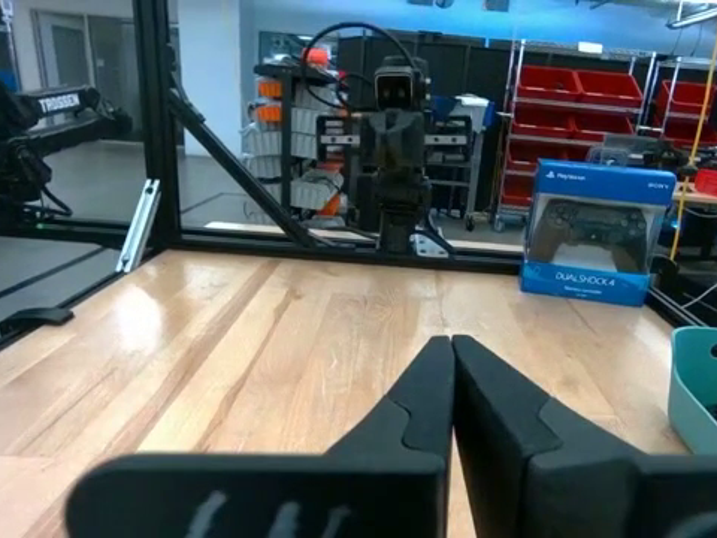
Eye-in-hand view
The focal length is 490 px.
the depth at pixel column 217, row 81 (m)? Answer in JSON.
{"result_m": 4.718}
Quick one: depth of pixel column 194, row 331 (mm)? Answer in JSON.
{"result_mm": 516}
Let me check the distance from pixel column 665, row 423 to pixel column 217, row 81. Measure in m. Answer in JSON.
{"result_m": 4.989}
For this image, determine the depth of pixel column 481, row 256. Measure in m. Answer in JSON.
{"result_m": 0.772}
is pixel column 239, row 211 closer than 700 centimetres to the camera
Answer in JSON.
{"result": true}
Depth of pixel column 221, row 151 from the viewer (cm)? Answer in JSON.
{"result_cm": 71.3}
